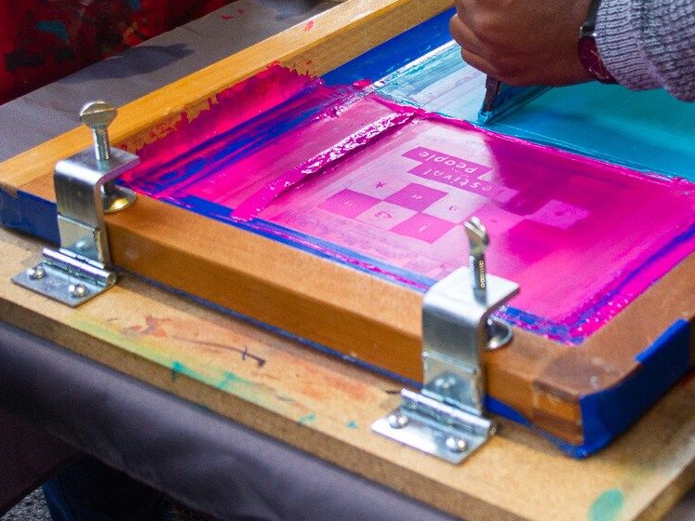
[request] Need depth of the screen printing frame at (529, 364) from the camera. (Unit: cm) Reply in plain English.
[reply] The distance from the camera to the screen printing frame at (529, 364) is 119.2 cm.
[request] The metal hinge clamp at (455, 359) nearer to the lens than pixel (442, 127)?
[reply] yes
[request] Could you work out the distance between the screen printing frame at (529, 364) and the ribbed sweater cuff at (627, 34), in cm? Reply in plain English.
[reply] The Euclidean distance from the screen printing frame at (529, 364) to the ribbed sweater cuff at (627, 34) measures 25.6 cm.
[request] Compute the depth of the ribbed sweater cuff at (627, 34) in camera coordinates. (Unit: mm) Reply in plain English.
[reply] In this image, the depth of the ribbed sweater cuff at (627, 34) is roughly 1344 mm.
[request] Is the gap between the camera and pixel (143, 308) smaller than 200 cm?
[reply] yes
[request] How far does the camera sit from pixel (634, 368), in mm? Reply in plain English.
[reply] The distance between the lens and pixel (634, 368) is 1171 mm.
